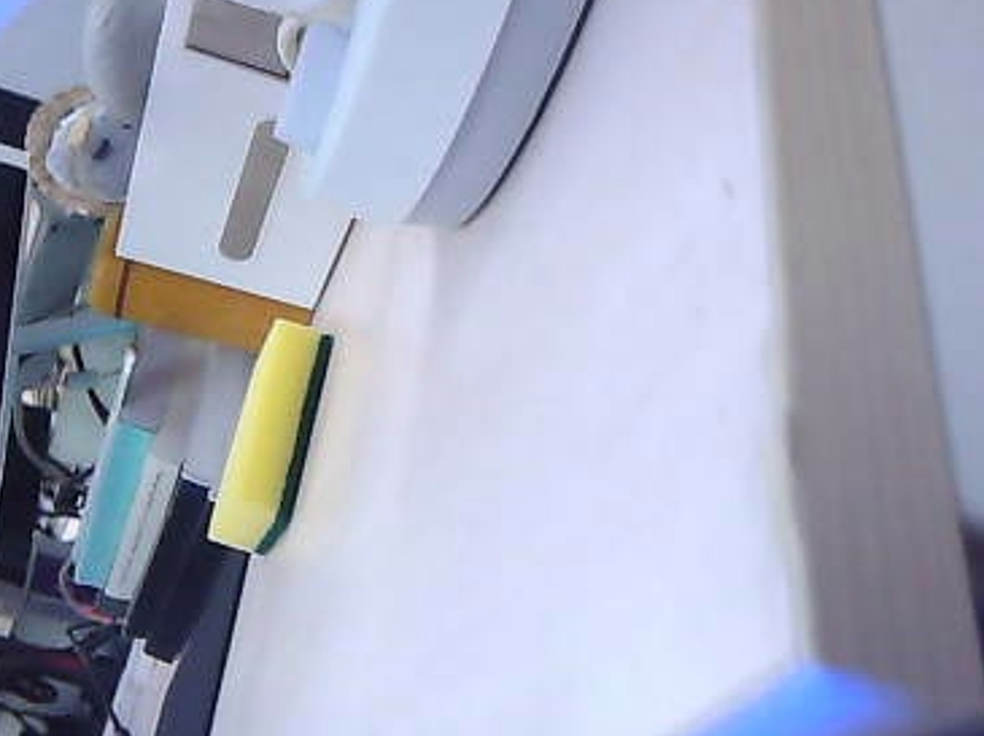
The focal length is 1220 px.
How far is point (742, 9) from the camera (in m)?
0.210
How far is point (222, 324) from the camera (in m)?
0.770
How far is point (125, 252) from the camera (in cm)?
71.8
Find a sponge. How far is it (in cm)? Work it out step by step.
Position in the image: (276, 427)
Edges: (242, 547), (303, 326)
Apparent size = √((303 - 242)² + (547 - 326)²) = 229 px
Real size ≈ 11.4 cm
Distance = focal length × real size / apparent size = 1220 × 11.4 / 229 = 60.7 cm
